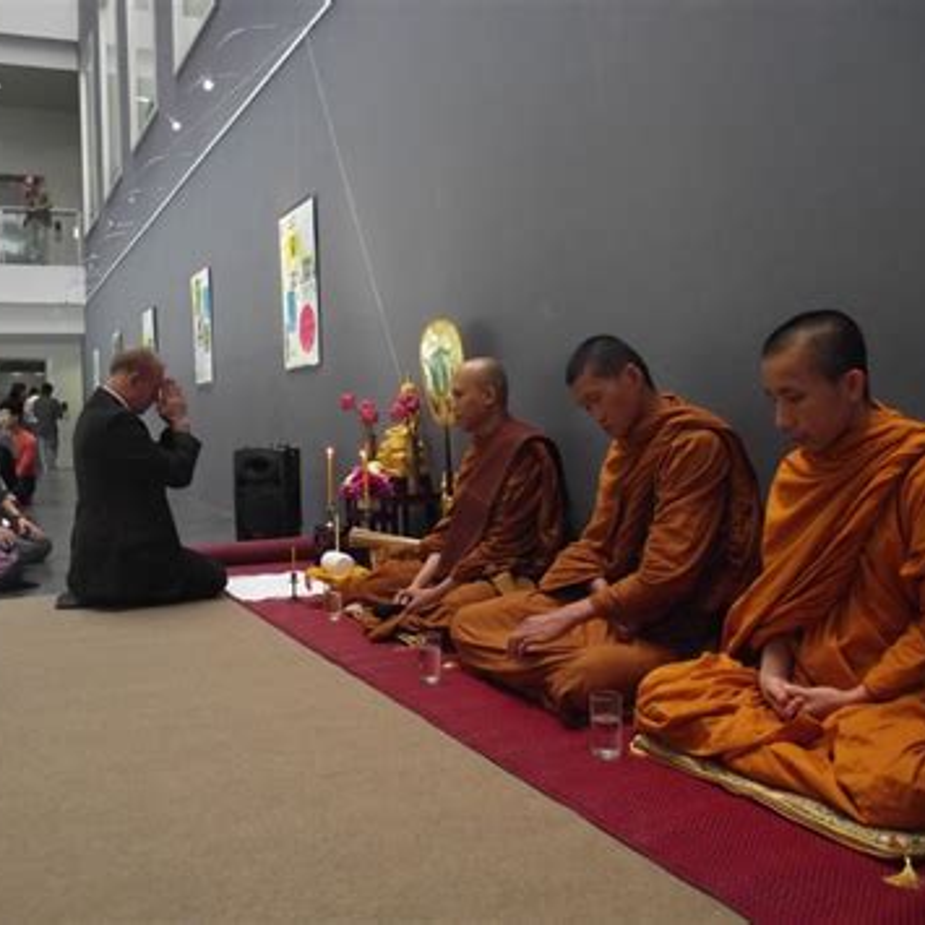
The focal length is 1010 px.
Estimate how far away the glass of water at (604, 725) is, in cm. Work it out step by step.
Endpoints: (606, 690), (606, 761)
Real size ≈ 17.8 cm
Size in the image = 761 - 690 = 71 px
Distance = focal length × real size / size in the image = 1010 × 17.8 / 71 = 253.2 cm
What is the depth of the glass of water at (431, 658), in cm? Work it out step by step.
Endpoints: (431, 632), (431, 685)
Real size ≈ 17.4 cm
Size in the image = 685 - 632 = 53 px
Distance = focal length × real size / size in the image = 1010 × 17.4 / 53 = 331.6 cm
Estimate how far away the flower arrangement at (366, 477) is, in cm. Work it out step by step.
Endpoints: (340, 485), (393, 485)
Real size ≈ 27.4 cm
Size in the image = 393 - 340 = 53 px
Distance = focal length × real size / size in the image = 1010 × 27.4 / 53 = 522.2 cm
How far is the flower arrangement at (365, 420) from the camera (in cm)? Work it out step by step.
Endpoints: (343, 392), (375, 453)
Real size ≈ 38.0 cm
Size in the image = √((375 - 343)² + (453 - 392)²) = 69 px
Distance = focal length × real size / size in the image = 1010 × 38.0 / 69 = 556.2 cm
